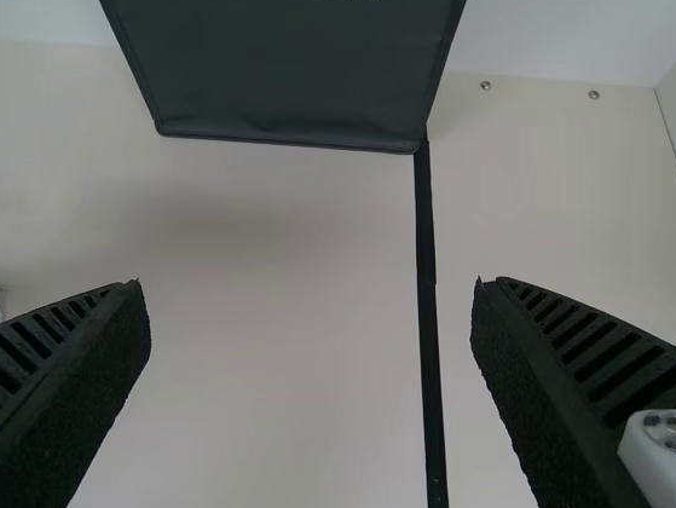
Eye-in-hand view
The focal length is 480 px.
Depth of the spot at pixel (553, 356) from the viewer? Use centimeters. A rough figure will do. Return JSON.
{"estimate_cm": 8}

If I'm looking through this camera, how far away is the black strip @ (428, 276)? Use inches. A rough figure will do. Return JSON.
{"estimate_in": 19}

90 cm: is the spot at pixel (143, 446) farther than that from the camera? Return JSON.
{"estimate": false}

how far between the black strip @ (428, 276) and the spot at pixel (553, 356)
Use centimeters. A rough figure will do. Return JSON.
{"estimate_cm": 40}

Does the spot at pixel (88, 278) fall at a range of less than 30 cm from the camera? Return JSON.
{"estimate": false}

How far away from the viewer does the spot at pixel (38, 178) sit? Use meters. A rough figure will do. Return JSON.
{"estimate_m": 0.50}

